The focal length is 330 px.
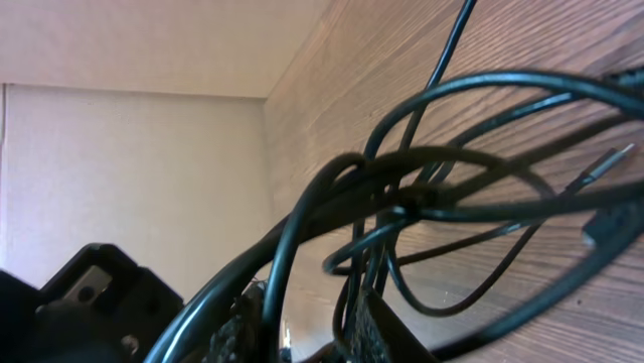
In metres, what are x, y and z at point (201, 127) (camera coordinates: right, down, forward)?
(-0.348, -0.154, 0.965)

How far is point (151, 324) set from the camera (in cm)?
14.5

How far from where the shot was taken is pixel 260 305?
77mm

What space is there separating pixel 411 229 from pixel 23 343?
37.0 cm

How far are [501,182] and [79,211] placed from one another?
94.2cm

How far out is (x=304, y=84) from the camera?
0.70m

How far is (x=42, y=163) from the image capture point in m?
0.81

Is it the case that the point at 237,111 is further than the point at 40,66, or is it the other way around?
the point at 237,111

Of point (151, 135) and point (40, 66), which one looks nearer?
point (40, 66)

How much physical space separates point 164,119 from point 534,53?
2.988 ft

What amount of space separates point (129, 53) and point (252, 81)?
28.4 cm

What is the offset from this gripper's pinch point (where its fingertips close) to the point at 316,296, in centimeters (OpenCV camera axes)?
(-0.7, 23.2, 64.8)

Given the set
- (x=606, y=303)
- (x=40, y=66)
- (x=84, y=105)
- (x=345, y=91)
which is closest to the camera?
(x=606, y=303)

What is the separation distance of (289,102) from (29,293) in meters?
0.72

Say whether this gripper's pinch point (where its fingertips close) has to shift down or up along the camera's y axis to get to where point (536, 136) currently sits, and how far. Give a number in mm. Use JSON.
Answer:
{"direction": "up", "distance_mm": 69}

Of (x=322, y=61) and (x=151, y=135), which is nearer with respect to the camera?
(x=322, y=61)

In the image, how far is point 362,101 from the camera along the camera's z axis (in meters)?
0.49

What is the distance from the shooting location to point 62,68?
0.70m

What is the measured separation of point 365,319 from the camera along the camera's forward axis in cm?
8.0

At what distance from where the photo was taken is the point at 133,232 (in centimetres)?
86.4

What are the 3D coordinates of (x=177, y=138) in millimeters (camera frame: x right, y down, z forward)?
(-407, -117, 936)

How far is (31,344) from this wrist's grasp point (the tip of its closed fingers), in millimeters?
90

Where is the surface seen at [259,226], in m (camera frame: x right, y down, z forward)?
(-0.184, 0.142, 0.997)

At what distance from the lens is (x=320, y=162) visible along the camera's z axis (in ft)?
2.16

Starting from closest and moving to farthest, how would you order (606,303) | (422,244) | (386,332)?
(386,332), (606,303), (422,244)

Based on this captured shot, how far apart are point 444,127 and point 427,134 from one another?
2.6cm

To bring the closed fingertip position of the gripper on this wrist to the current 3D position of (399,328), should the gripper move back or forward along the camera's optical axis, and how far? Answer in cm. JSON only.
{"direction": "back", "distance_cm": 2.8}
